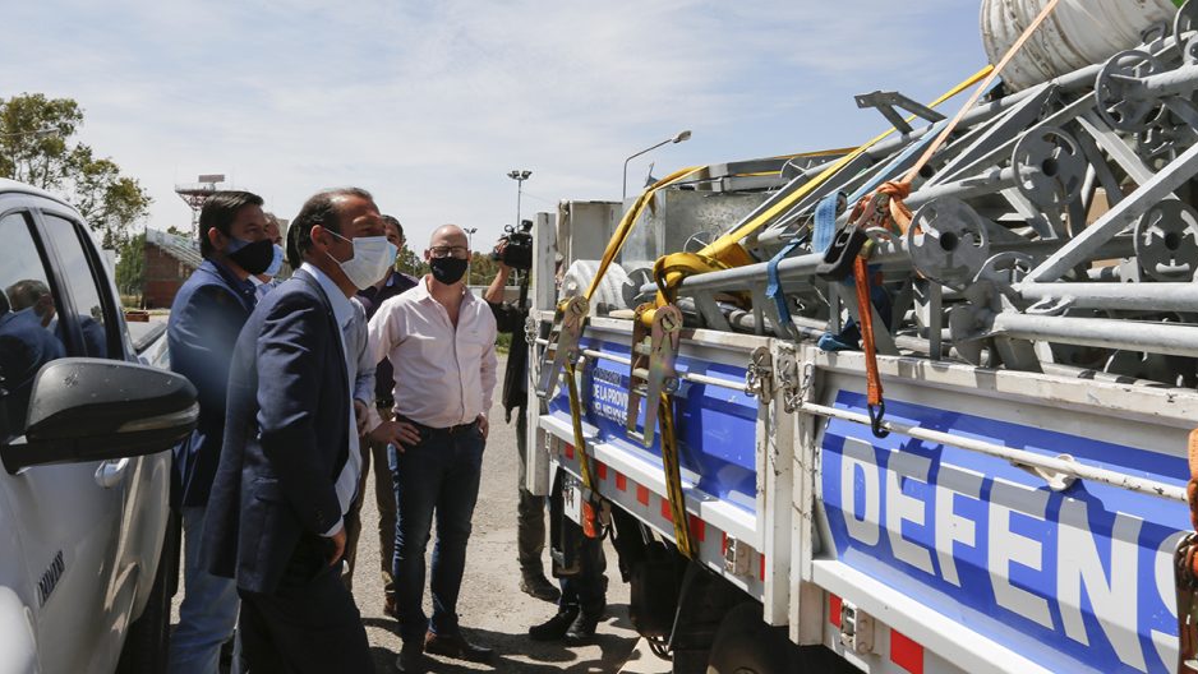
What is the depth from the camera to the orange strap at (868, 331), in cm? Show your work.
Edges: (860, 254), (876, 410)
Real size across the line of sight ≈ 33.2 cm
Size in pixels = √((876 − 860)² + (410 − 254)²) = 157 px
Focal length ≈ 1040 px
Depth = focal length × real size / size in pixels = 1040 × 33.2 / 157 = 219.9 cm
